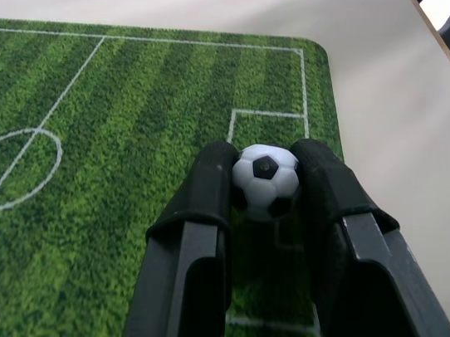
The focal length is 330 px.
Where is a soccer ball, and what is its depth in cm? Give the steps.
Position in the image: (265, 175)
Edges: (266, 145), (266, 221)
Span in pixels = 221 − 145 = 76 px
True span ≈ 2.0 cm
Depth = focal length × true span / span in pixels = 330 × 2.0 / 76 = 8.7 cm
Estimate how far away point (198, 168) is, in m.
0.08
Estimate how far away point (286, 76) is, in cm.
15.1
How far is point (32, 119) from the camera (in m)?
0.14
